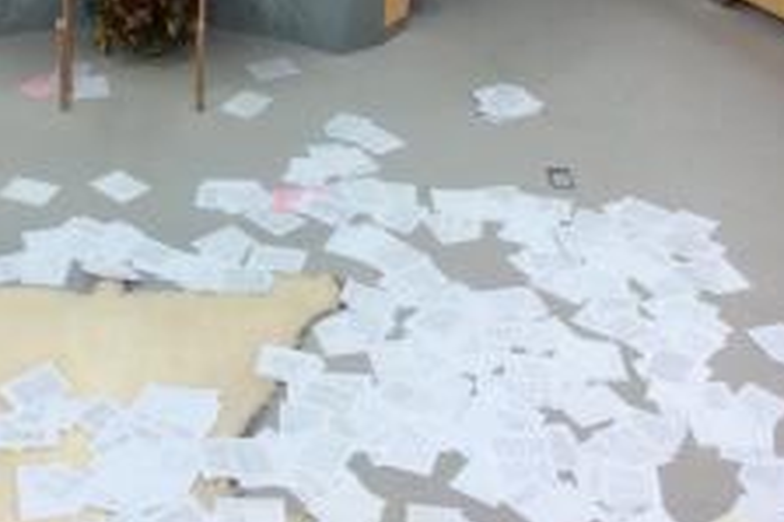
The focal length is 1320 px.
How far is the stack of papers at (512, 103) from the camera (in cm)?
614.5
